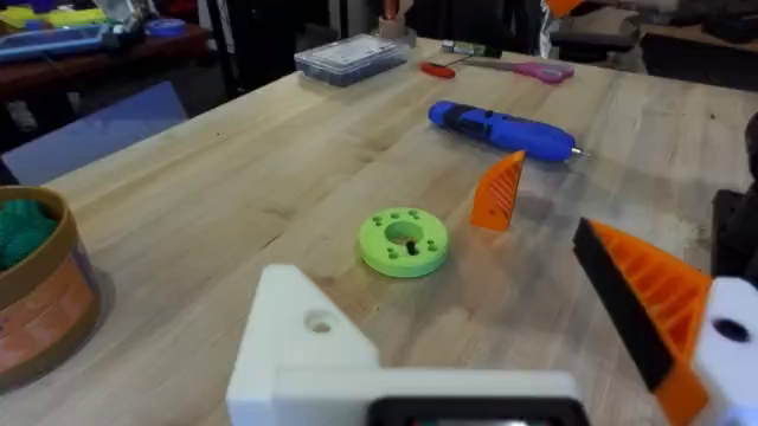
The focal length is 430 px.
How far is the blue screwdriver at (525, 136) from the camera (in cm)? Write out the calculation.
Real size ≈ 21.6 cm
Endpoints: (429, 113), (583, 151)
Apparent size = √((583 - 429)² + (151 - 113)²) = 159 px
Distance from the camera = focal length · real size / apparent size = 430 · 21.6 / 159 = 58.4 cm
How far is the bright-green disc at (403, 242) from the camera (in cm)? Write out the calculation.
Real size ≈ 8.5 cm
Endpoints: (359, 242), (448, 242)
Apparent size = 448 - 359 = 89 px
Distance from the camera = focal length · real size / apparent size = 430 · 8.5 / 89 = 41.1 cm
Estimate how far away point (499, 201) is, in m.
0.432
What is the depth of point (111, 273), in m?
0.409
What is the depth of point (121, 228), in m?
0.463
